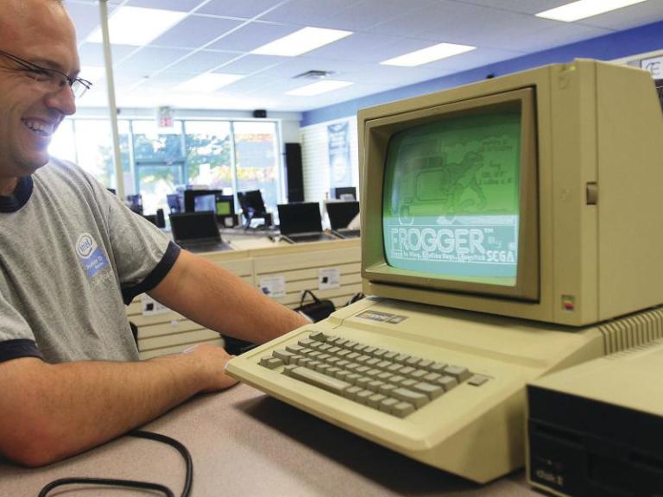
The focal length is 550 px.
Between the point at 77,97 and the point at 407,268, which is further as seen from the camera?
the point at 77,97

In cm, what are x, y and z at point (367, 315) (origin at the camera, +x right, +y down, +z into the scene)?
(5, 10, 81)

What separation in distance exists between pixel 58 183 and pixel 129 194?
9258mm

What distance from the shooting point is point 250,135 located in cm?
1090

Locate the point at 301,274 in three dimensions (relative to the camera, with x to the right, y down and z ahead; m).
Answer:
(-0.15, 0.13, 2.73)

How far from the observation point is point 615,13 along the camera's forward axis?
5203mm

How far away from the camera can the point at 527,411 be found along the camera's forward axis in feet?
1.68

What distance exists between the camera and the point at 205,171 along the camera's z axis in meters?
10.5

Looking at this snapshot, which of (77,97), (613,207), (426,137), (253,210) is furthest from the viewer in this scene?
(253,210)

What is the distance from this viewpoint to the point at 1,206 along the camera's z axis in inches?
35.3

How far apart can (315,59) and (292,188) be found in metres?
4.77

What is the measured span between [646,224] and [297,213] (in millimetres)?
2518

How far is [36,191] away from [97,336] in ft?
0.96

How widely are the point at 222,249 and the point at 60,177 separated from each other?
1614 mm

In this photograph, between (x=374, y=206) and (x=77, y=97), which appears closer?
(x=374, y=206)

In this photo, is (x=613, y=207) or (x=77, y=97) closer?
(x=613, y=207)

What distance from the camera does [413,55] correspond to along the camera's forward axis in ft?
21.8

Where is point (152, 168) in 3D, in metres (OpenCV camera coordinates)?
(-3.23, -1.44, 9.89)

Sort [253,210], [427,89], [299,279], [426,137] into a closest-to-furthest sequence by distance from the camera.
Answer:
[426,137] < [299,279] < [253,210] < [427,89]

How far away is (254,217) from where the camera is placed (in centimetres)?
670

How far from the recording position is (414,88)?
27.9 ft

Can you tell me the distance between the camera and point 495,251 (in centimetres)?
72

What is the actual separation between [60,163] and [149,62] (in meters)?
5.73
